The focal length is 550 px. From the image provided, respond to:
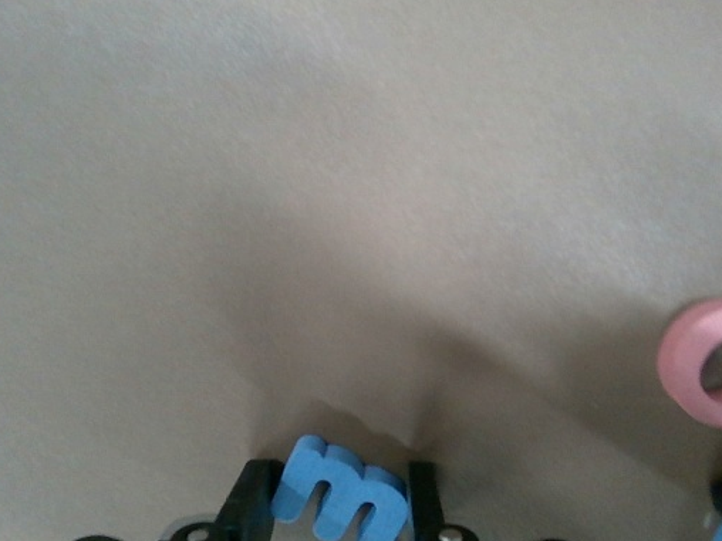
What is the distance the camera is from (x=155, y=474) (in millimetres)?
155

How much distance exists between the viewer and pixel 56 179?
14.3 centimetres

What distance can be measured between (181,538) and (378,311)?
0.229 ft

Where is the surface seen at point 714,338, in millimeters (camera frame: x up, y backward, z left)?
(-17, -135, -89)

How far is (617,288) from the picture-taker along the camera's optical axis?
0.14 meters

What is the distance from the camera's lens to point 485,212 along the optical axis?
0.14 meters

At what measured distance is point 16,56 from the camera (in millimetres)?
139

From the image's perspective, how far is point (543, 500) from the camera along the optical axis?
0.493ft

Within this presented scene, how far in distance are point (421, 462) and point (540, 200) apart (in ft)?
0.25

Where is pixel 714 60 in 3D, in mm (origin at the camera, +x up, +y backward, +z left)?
(50, -131, -84)

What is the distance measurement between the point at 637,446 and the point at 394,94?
0.11m

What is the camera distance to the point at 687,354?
5.37 inches

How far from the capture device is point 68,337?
0.15 metres

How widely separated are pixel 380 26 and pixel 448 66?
0.061ft

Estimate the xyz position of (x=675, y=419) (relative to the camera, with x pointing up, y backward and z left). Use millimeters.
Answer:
(-41, -145, -86)

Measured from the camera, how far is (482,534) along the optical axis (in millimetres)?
153

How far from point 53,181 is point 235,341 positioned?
0.06 m
